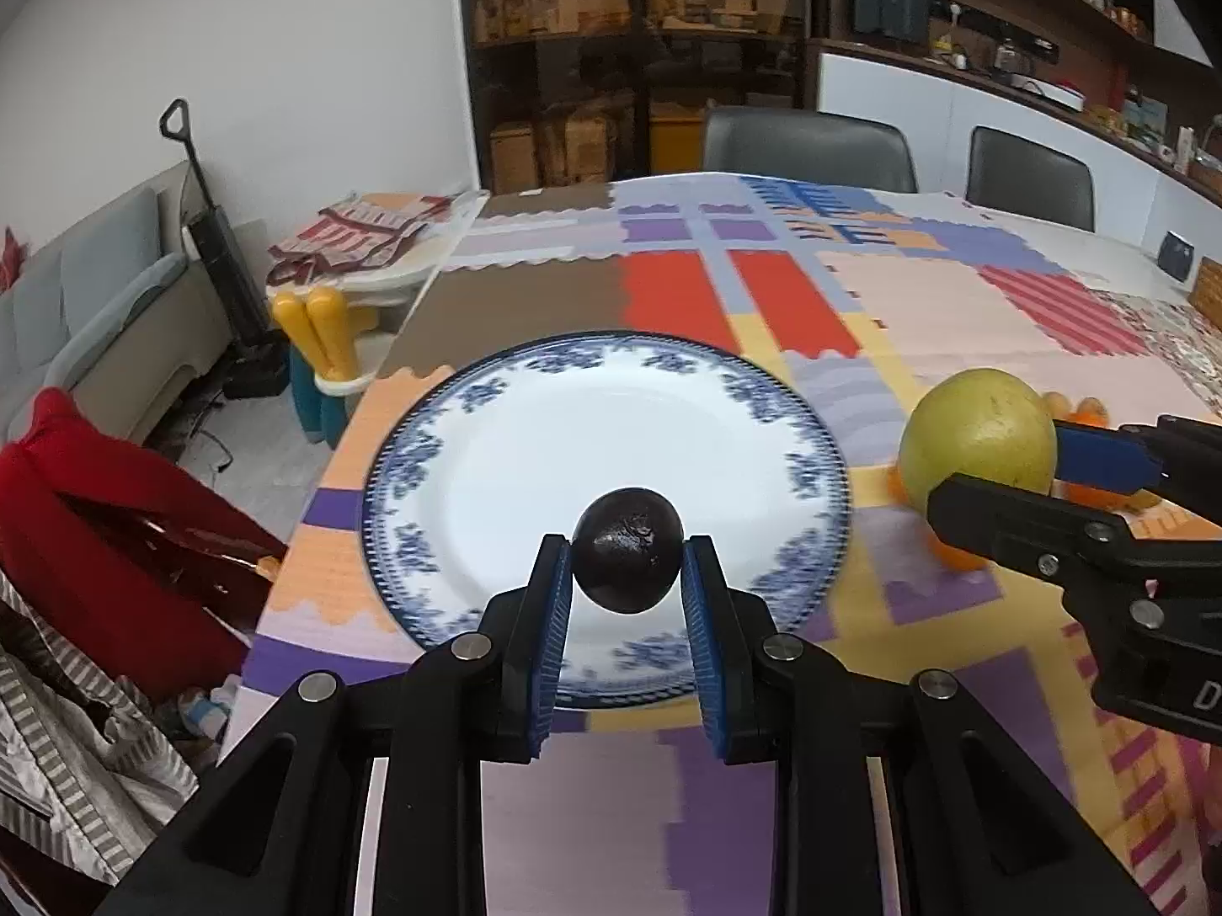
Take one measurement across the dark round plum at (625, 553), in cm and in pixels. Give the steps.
True span ≈ 3.0 cm
Edge pixels: (607, 609), (647, 489)
Apparent span = √((647 − 607)² + (609 − 489)²) = 126 px
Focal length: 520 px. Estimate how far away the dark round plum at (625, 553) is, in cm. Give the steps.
Distance from the camera = focal length × true span / apparent span = 520 × 3.0 / 126 = 12.4 cm
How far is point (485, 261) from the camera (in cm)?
45.2
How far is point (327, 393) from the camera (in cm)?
115.2
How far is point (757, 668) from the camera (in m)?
0.08
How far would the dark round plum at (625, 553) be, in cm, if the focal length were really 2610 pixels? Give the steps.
Distance from the camera = focal length × true span / apparent span = 2610 × 3.0 / 126 = 62.1 cm
